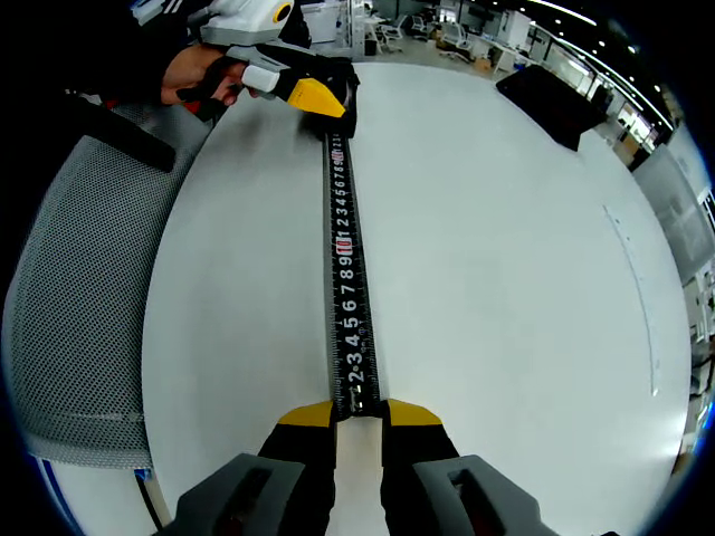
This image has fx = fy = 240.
Question: What's the spatial distance between the case at x=336, y=84 and the numbered blade at x=348, y=280? Round it. Use a full sentence.
Answer: From the case at x=336, y=84 to the numbered blade at x=348, y=280 it is 20 cm.

Question: distance camera the case at x=336, y=84
Round it. Use a full sentence.
Answer: The camera sees the case at x=336, y=84 at a depth of 17 cm.

Question: From the camera's point of view, is the numbered blade at x=348, y=280 more than 7 cm away?
Answer: Yes

Question: closer to camera: the spot at x=169, y=304 or the spot at x=494, y=170? Use a full sentence.
Answer: Between the spot at x=169, y=304 and the spot at x=494, y=170, the one more in the foreground is the spot at x=169, y=304.

